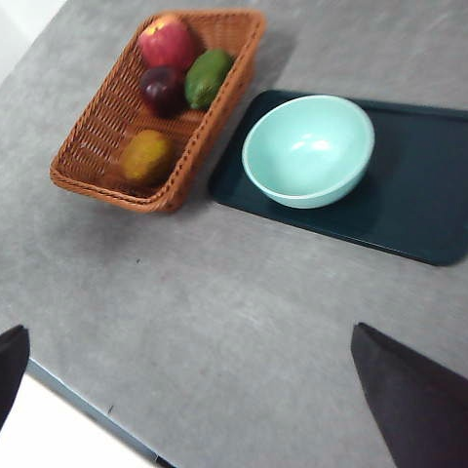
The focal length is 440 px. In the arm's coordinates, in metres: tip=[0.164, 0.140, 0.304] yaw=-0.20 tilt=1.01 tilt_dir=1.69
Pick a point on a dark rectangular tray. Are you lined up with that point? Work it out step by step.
Dark rectangular tray: pixel (414, 207)
Going straight down, the gripper lands at: (351, 449)
Gap right in the image ≈ 0.094 m
Gap up in the image ≈ 0.198 m
Image right, in the arm's axes = (cos(yaw), sin(yaw)) = (cos(-0.20), sin(-0.20)) = (0.980, -0.199)
Image up, in the arm's axes = (-sin(yaw), cos(yaw)) = (0.199, 0.980)
Move = gap right · image right + gap up · image up = 0.094 · (0.980, -0.199) + 0.198 · (0.199, 0.980) = (0.132, 0.175) m
Target = tip + move = (0.164, 0.140) + (0.132, 0.175) = (0.296, 0.315) m
Distance to move = √(0.132² + 0.175²) = 0.219 m
Lined up (within 0.02 m)? 0.219 ≥ 0.02, so no
